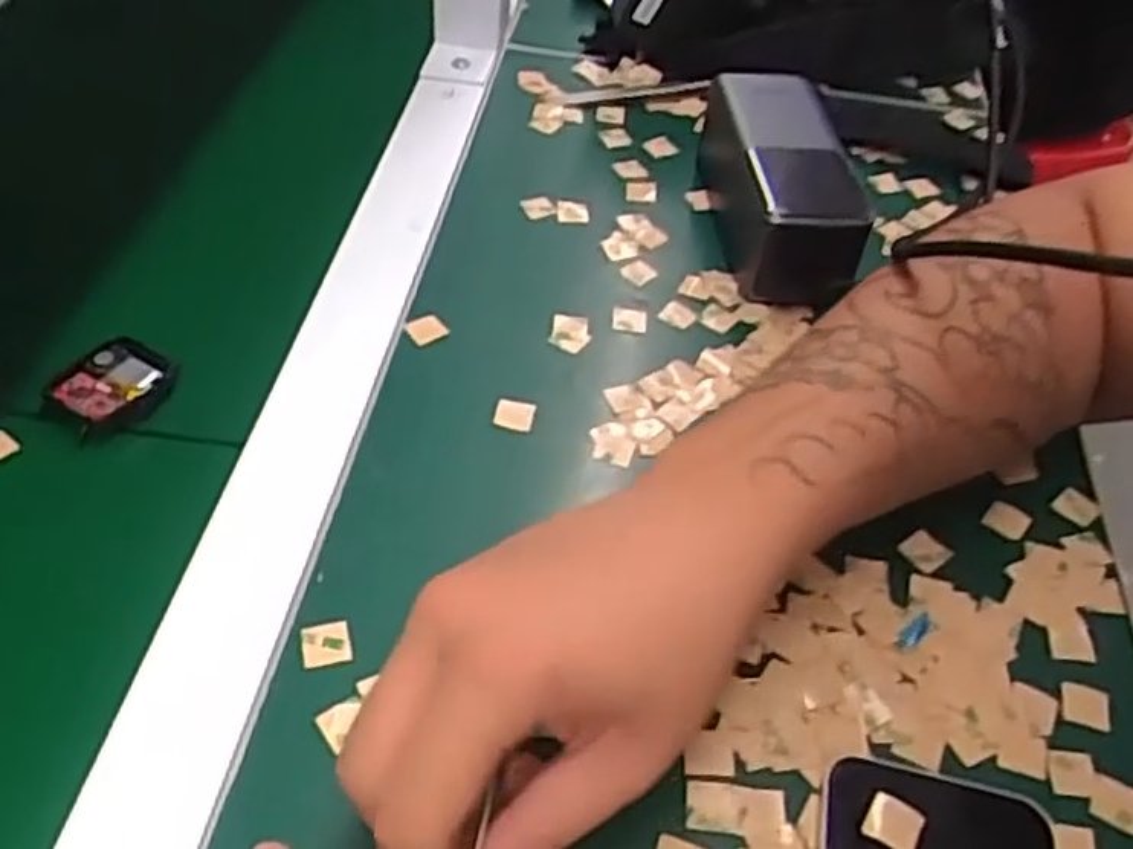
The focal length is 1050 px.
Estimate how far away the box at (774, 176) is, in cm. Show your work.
Edges: (748, 73), (823, 306)
True size ≈ 12.1 cm
Apparent size = √((823 - 748)² + (306 - 73)²) = 245 px
Depth = focal length × true size / apparent size = 1050 × 12.1 / 245 = 51.9 cm
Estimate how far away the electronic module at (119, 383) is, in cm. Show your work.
Edges: (148, 346), (80, 421)
True size ≈ 4.1 cm
Apparent size = √((148 - 80)² + (421 - 346)²) = 101 px
Depth = focal length × true size / apparent size = 1050 × 4.1 / 101 = 42.6 cm
